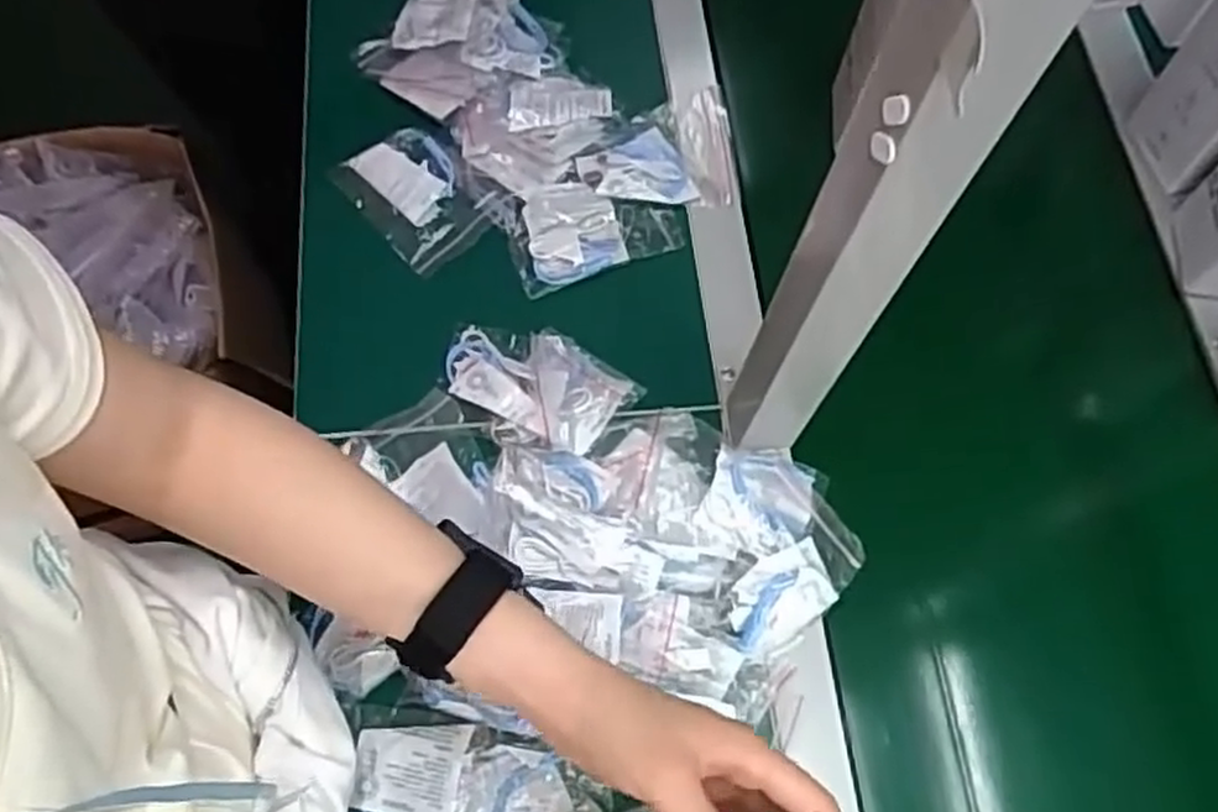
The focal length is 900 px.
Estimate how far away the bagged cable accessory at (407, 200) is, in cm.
69.5
